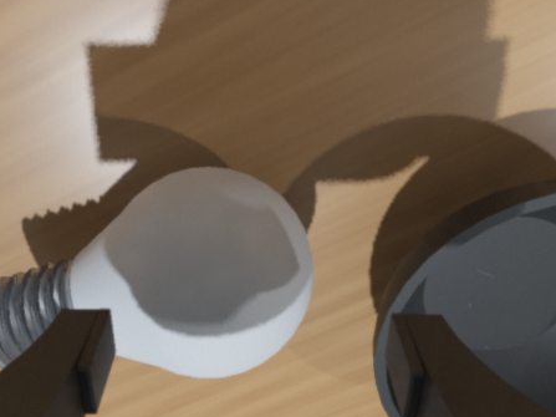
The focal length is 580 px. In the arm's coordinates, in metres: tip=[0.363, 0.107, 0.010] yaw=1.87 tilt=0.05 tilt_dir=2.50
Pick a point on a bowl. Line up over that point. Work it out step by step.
Bowl: pixel (485, 291)
Where the gripper would land: (248, 291)
Gap right in the picture ≈ 0.074 m
Gap up in the picture ≈ -0.030 m
Picture right, in the arm's axes = (cos(yaw), sin(yaw)) = (cos(1.87), sin(1.87)) = (-0.295, 0.956)
Picture up, in the arm's axes = (-sin(yaw), cos(yaw)) = (-0.956, -0.295)
Move = gap right * picture right + gap up * picture up = 0.074 * (-0.295, 0.956) + (-0.030) * (-0.956, -0.295) = (0.007, 0.080) m
Target = tip + move = (0.363, 0.107) + (0.007, 0.080) = (0.370, 0.187) m
Length of the move = sqrt(0.007^2 + 0.080^2) = 0.080 m
Lined up before moving (within 0.02 m)? 0.080 >= 0.02, so no
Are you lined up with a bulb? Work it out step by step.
Bulb: pixel (173, 279)
Where the gripper would land: (248, 291)
Gap right in the picture ≈ -0.016 m
Gap up in the picture ≈ 0.003 m
Picture right, in the arm's axes = (cos(yaw), sin(yaw)) = (cos(1.87), sin(1.87)) = (-0.295, 0.956)
Picture up, in the arm's axes = (-sin(yaw), cos(yaw)) = (-0.956, -0.295)
Move = gap right * picture right + gap up * picture up = -0.016 * (-0.295, 0.956) + 0.003 * (-0.956, -0.295) = (0.002, -0.016) m
Target = tip + move = (0.363, 0.107) + (0.002, -0.016) = (0.365, 0.091) m
Length of the move = sqrt(0.002^2 + (-0.016)^2) = 0.016 m
Lined up (within 0.02 m)? 0.016 < 0.02, so yes
